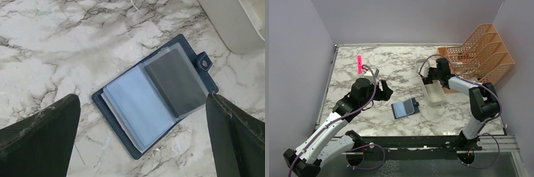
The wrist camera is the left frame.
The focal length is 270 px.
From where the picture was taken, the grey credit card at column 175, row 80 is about 37 cm away.
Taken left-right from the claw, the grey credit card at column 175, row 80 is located 3 cm to the right.
